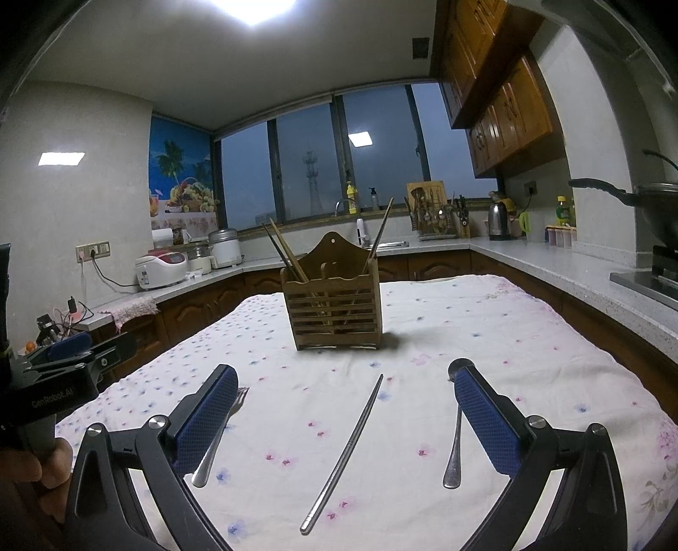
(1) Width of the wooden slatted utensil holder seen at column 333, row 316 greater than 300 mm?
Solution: no
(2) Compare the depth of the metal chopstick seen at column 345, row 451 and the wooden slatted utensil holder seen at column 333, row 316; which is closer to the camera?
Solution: metal chopstick
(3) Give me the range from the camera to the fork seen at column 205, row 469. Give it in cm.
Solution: 17.5
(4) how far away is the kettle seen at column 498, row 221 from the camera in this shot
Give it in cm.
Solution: 129.0
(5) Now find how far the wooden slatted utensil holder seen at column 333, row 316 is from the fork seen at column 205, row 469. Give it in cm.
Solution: 28.5
